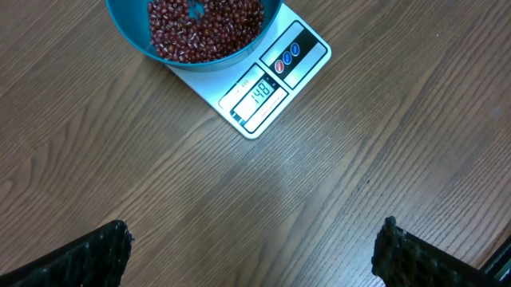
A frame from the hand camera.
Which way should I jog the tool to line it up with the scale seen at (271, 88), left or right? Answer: Right
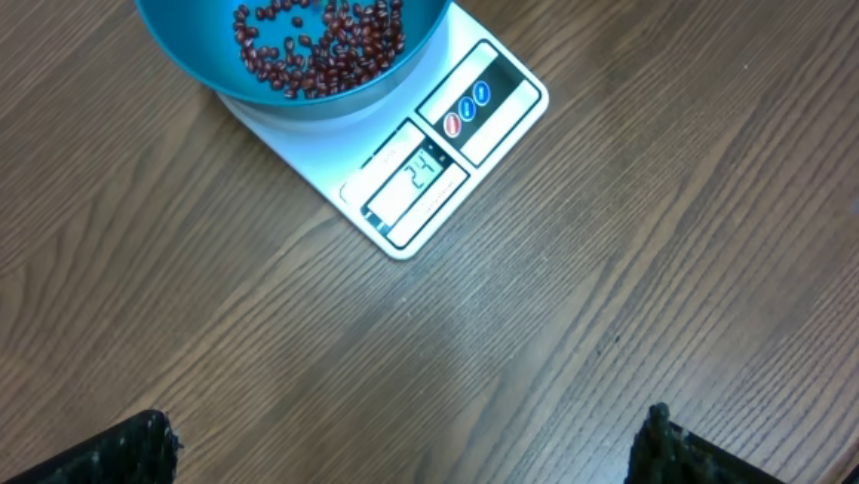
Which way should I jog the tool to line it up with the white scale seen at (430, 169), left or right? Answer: Right
